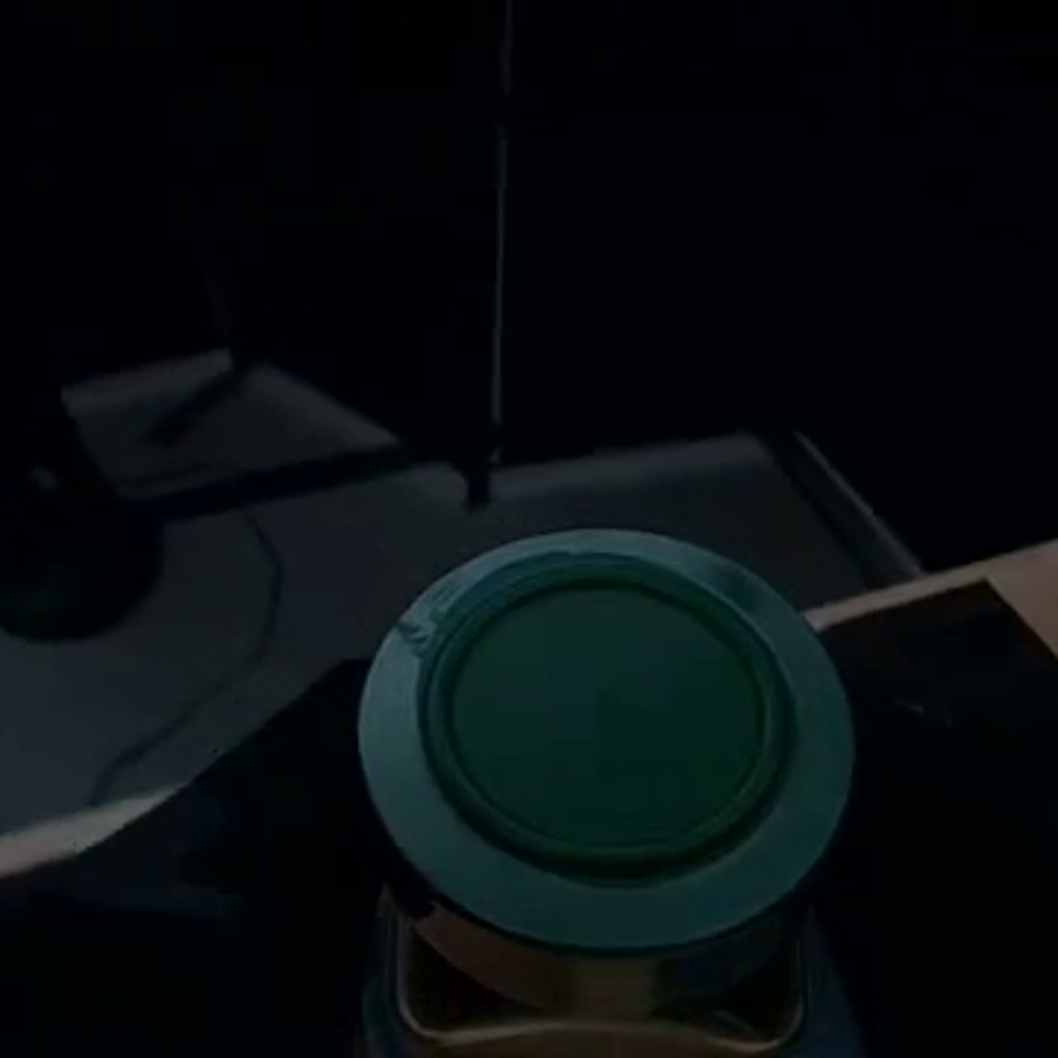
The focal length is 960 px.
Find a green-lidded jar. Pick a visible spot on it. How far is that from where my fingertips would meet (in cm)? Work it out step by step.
Where the fingertips would meet: at (600, 698), depth ≈ 10.9 cm
Green-lidded jar: at (606, 733), depth ≈ 8.0 cm
Forward = object depth - fingertip depth = 8.0 - 10.9 = -2.9 cm
Right of the fingertips ≈ -0.2 cm
Down from the fingertips ≈ -0.2 cm
Distance = sqrt(forward^2 + right^2 + down^2) = sqrt((-2.9)^2 + (-0.2)^2 + (-0.2)^2) = 2.9 cm
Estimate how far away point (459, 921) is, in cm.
7.3
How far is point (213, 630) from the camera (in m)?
1.357
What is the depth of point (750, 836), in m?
0.075
